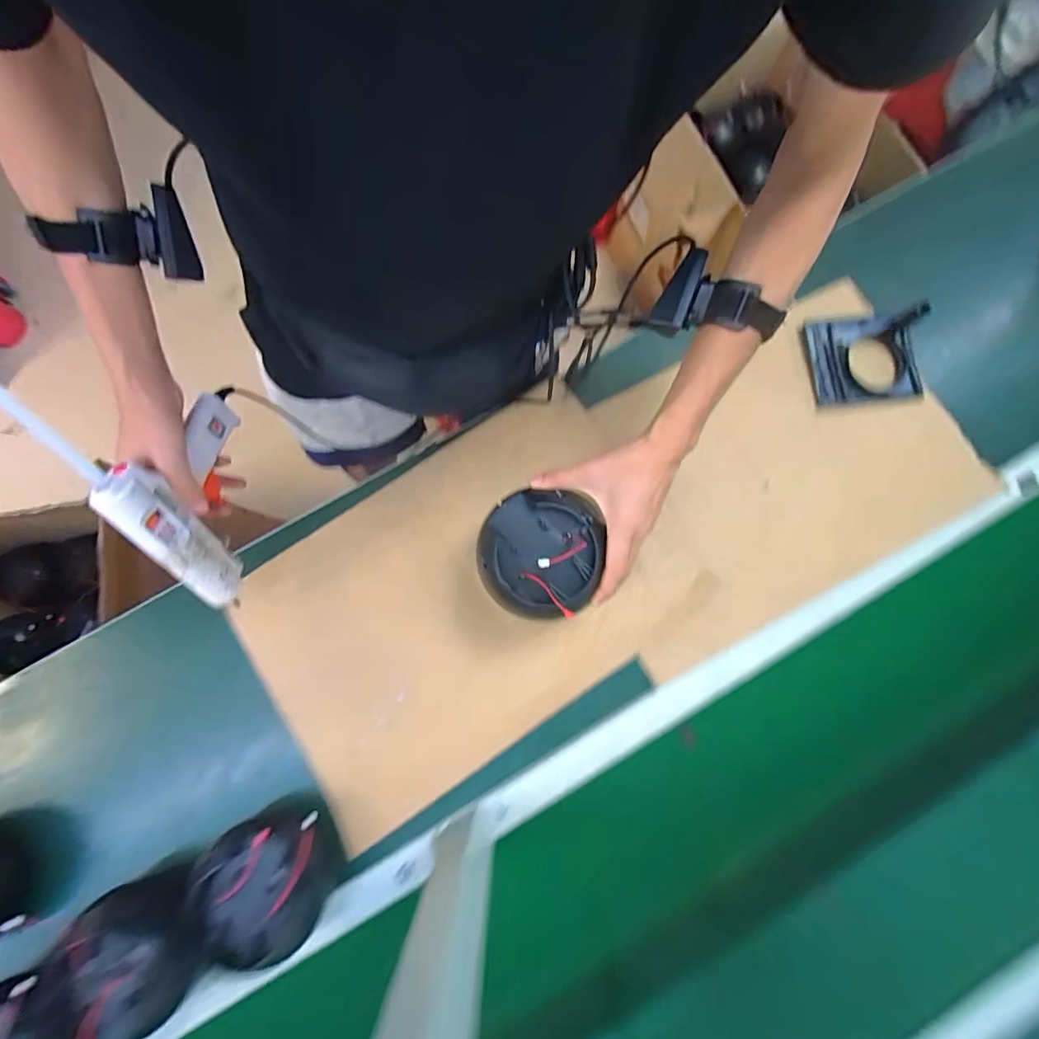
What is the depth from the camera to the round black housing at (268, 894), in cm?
49.2
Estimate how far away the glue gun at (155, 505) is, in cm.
47.3
